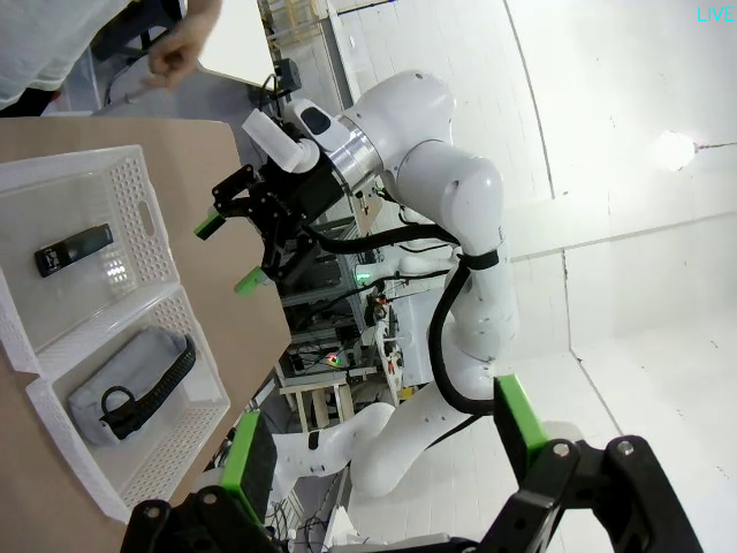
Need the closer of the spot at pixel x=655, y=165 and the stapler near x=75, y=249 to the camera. stapler near x=75, y=249
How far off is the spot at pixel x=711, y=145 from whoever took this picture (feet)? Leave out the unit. 10.6
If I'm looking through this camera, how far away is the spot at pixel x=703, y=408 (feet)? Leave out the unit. 8.5
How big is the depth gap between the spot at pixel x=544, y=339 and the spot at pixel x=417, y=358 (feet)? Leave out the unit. 5.4
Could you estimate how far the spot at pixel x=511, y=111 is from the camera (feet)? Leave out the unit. 11.9
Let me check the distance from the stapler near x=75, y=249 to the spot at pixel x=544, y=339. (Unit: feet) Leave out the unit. 15.0
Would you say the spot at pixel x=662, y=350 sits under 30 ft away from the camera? Yep
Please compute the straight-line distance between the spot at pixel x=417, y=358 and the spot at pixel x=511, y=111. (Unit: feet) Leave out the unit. 8.4
